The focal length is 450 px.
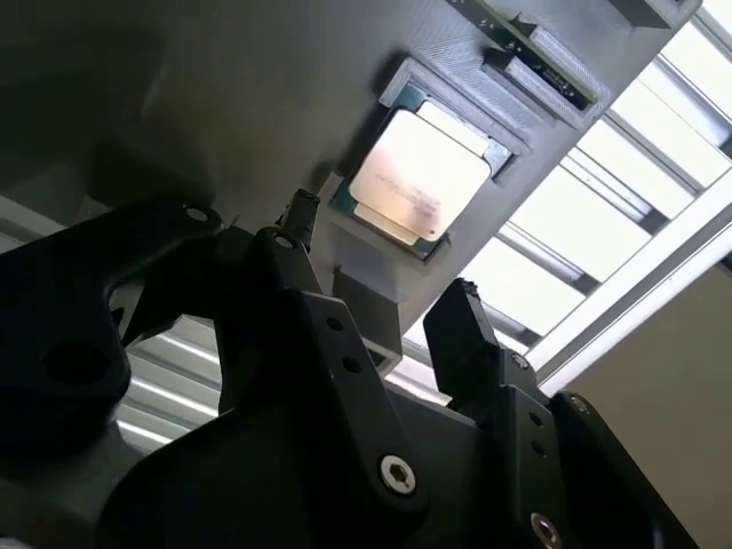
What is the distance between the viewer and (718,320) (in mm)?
472

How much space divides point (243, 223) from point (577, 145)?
5.56 inches

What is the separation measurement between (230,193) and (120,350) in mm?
129

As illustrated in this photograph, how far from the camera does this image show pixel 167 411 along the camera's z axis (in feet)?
0.855

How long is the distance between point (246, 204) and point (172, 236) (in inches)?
3.80

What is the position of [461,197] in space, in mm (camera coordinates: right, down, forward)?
(36, -29, 170)

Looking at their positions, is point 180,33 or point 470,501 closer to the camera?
point 470,501

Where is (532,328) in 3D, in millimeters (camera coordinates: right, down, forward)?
(86, 28, 232)

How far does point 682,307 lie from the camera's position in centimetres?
45.2

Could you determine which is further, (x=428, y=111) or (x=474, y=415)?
(x=428, y=111)

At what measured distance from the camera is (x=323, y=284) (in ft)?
0.678

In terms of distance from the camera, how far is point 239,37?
0.154 metres

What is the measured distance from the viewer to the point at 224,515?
0.183 feet

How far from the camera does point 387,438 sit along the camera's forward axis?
67mm

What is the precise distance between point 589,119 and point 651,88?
0.156 ft

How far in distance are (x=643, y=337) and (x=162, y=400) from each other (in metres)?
0.470

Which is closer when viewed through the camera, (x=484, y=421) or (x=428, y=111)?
(x=484, y=421)

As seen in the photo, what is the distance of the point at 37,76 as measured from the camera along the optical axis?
6.29 inches

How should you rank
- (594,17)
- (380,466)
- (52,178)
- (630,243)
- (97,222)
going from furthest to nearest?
(630,243)
(52,178)
(594,17)
(97,222)
(380,466)

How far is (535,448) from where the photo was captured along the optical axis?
0.086 meters

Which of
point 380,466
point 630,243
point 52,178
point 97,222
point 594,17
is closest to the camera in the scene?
point 380,466

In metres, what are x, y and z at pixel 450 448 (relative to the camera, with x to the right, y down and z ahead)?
(0.015, 0.032, 0.082)

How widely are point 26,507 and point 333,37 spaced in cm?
15.2
